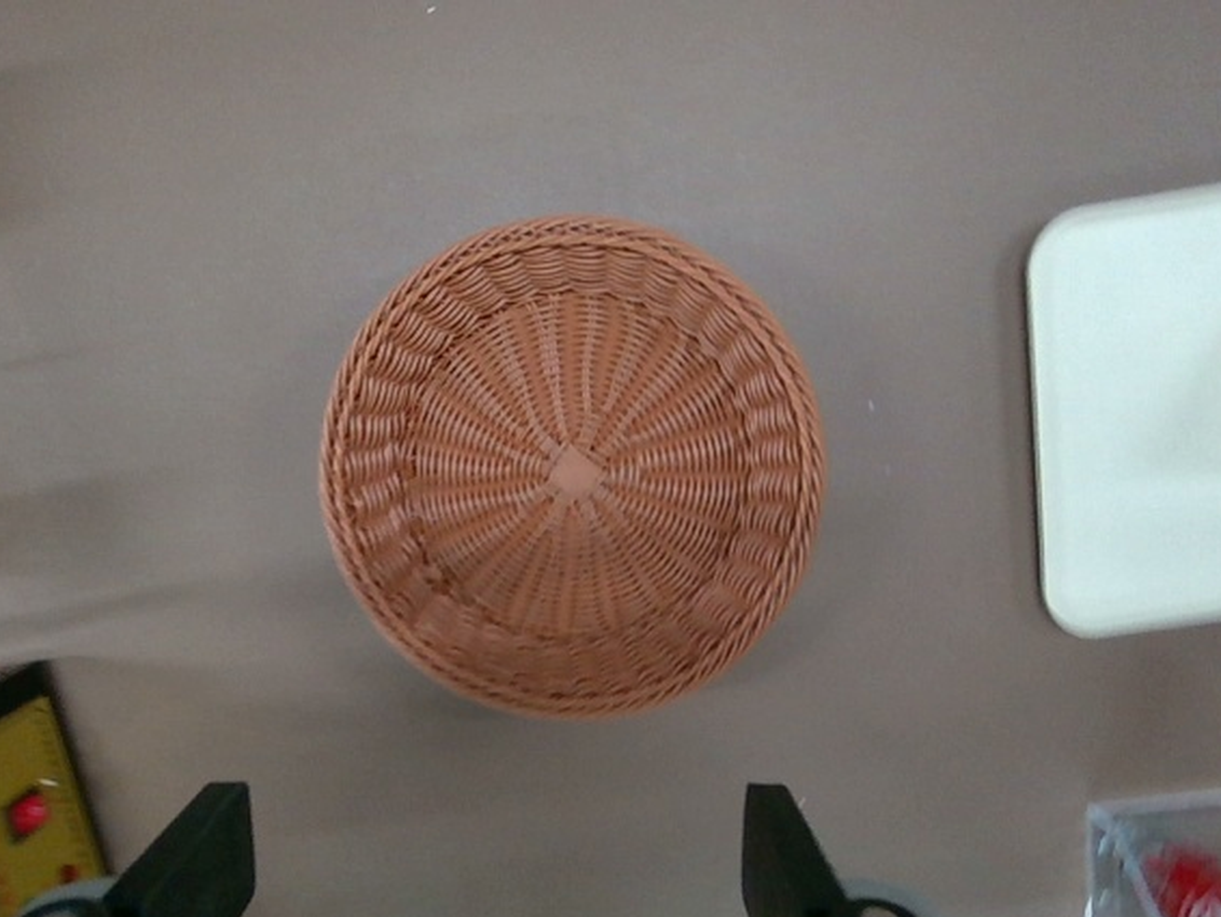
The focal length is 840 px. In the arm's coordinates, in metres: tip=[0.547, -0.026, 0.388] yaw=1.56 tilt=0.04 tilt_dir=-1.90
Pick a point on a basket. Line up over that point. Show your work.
Basket: at (572, 454)
Spot straight below the gripper: (565, 520)
Offset right in the image ~ 0.005 m
Offset up in the image ~ 0.042 m
Image right, in the arm's axes = (cos(yaw), sin(yaw)) = (cos(1.56), sin(1.56)) = (0.011, 1.000)
Image up, in the arm's axes = (-sin(yaw), cos(yaw)) = (-1.000, 0.011)
Move = offset right * image right + offset up * image up = 0.005 * (0.011, 1.000) + 0.042 * (-1.000, 0.011) = (-0.042, 0.005) m
Target = tip + move = (0.547, -0.026) + (-0.042, 0.005) = (0.505, -0.021) m
Distance to move = sqrt((-0.042)**2 + 0.005**2) = 0.042 m
Lined up before the move (within 0.02 m)? 0.042 >= 0.02, so no
